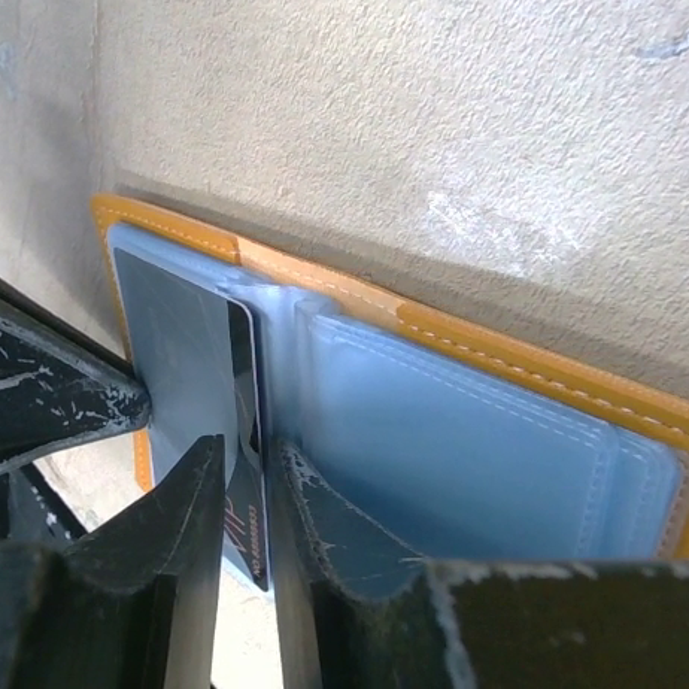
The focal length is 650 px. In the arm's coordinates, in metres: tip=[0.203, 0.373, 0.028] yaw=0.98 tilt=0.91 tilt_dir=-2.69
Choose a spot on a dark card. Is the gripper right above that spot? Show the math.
Dark card: pixel (248, 421)
Going straight down, the gripper lands at: (251, 450)
Gap right in the picture ~ -0.001 m
Gap up in the picture ~ 0.007 m
Picture right, in the arm's axes = (cos(yaw), sin(yaw)) = (cos(0.98), sin(0.98)) = (0.557, 0.830)
Picture up, in the arm's axes = (-sin(yaw), cos(yaw)) = (-0.830, 0.557)
Move = gap right * picture right + gap up * picture up = -0.001 * (0.557, 0.830) + 0.007 * (-0.830, 0.557) = (-0.006, 0.003) m
Target = tip + move = (0.203, 0.373) + (-0.006, 0.003) = (0.197, 0.376) m
Distance to move = sqrt((-0.006)**2 + 0.003**2) = 0.007 m
Lined up (within 0.02 m)? 0.007 < 0.02, so yes
